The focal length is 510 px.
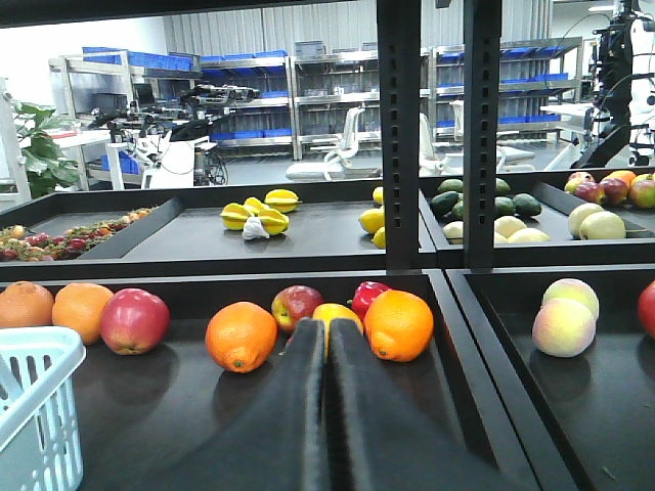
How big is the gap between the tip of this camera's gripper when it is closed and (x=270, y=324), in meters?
0.57

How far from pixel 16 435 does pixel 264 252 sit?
798 millimetres

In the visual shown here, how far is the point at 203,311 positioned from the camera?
2.796 feet

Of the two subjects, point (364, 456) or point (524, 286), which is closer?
point (364, 456)

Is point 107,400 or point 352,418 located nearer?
point 352,418

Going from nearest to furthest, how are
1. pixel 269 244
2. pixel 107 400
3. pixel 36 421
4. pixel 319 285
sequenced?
pixel 36 421 → pixel 107 400 → pixel 319 285 → pixel 269 244

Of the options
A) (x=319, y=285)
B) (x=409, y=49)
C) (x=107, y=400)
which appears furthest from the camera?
(x=319, y=285)

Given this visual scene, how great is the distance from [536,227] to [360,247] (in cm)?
42.7

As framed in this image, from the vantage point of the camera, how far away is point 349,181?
61.27 inches

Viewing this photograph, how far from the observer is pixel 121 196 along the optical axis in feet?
5.38

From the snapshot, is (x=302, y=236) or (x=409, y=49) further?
(x=302, y=236)

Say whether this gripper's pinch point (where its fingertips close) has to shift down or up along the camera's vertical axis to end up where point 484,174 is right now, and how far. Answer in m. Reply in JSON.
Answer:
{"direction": "up", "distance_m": 0.115}

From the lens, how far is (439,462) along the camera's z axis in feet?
0.21

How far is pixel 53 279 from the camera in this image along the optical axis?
0.97 meters

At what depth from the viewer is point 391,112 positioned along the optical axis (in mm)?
771

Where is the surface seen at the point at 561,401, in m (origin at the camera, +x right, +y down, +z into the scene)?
(0.263, 0.195, 0.581)

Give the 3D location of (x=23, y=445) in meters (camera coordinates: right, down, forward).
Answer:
(-0.231, 0.163, 0.384)

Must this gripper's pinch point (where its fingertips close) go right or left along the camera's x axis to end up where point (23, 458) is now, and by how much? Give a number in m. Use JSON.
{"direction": "left", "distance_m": 0.232}

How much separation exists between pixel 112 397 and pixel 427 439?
669mm

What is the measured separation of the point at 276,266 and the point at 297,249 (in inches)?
9.73

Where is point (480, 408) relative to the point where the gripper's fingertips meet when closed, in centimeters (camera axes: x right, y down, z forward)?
(14.0, 13.6, 35.3)

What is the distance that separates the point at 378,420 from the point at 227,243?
120.0 cm

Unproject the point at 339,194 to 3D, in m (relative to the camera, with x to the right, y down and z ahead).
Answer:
(0.032, -0.110, 1.588)

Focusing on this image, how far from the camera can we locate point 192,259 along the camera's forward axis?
0.94 m

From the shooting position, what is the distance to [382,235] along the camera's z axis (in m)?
1.09

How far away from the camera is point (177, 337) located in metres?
0.80
